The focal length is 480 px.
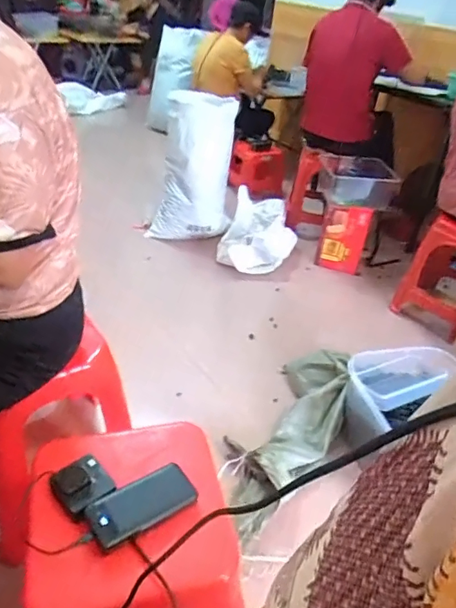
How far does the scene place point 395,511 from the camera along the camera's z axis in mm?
217

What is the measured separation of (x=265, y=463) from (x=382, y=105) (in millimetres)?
2144

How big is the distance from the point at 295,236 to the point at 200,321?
761 mm

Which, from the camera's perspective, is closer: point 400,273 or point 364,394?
point 364,394

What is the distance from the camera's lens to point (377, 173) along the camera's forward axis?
2.192 metres

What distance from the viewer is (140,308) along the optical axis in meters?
2.069

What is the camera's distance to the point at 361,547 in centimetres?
23.0

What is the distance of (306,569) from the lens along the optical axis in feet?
0.873

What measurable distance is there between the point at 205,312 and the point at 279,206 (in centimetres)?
94.1

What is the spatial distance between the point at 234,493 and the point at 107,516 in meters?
0.707

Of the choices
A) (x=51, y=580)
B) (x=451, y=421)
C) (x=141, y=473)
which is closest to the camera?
(x=451, y=421)

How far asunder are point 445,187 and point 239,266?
0.918 m

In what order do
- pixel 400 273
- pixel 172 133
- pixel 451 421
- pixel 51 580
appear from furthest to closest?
1. pixel 400 273
2. pixel 172 133
3. pixel 51 580
4. pixel 451 421

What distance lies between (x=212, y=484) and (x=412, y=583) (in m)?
0.613

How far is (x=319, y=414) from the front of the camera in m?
1.528

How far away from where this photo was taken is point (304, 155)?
2309mm

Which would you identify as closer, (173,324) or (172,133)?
(173,324)

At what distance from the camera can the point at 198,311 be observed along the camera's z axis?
2053 mm

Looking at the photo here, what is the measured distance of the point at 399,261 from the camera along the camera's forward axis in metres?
2.553

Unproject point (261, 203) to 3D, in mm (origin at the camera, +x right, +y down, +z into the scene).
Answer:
(191, -576, 2747)

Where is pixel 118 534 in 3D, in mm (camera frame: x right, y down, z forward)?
(-151, 320, 662)

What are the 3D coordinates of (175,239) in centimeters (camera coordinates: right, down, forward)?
(-27.3, -33.7, 248.2)
